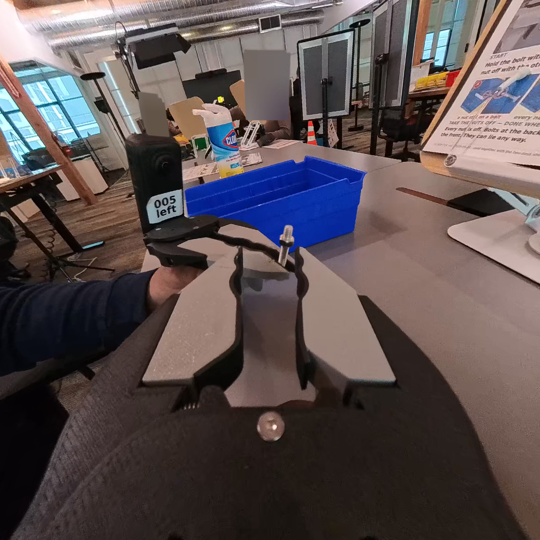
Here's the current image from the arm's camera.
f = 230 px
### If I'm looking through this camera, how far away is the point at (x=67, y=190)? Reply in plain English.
4879 millimeters from the camera.

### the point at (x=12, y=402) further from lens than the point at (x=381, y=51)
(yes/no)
No.

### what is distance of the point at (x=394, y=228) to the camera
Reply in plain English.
Roughly 397 millimeters.

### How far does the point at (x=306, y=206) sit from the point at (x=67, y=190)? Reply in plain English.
approx 6542 millimeters

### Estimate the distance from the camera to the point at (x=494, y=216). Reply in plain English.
Approximately 362 millimeters.

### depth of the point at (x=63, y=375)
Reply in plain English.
Depth: 370 millimeters.

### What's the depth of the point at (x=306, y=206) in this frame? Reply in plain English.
The camera is 342 millimeters from the point at (x=306, y=206).

